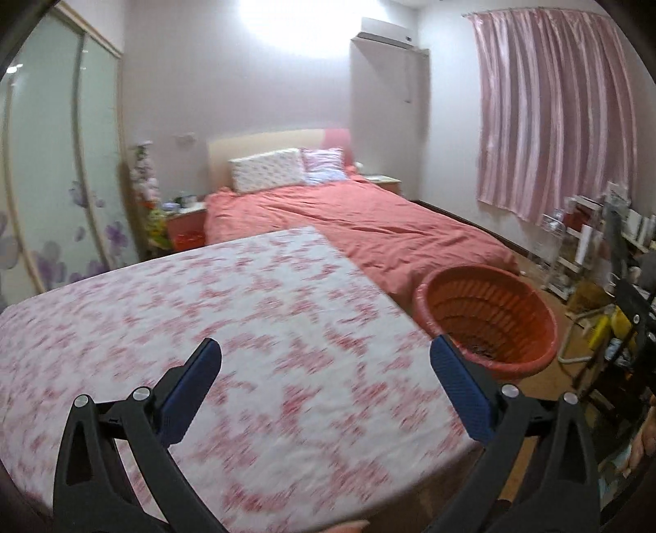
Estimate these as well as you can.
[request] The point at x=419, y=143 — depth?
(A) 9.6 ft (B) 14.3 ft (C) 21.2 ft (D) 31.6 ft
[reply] A
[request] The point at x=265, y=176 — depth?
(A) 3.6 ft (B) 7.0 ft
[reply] B
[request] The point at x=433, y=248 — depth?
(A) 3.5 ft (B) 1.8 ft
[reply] A
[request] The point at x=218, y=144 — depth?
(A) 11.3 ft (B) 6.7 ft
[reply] B
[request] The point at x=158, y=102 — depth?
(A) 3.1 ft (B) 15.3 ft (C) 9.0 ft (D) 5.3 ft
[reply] D
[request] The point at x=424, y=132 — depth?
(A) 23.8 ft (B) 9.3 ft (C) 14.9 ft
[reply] B
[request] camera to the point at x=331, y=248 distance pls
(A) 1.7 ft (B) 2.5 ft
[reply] A
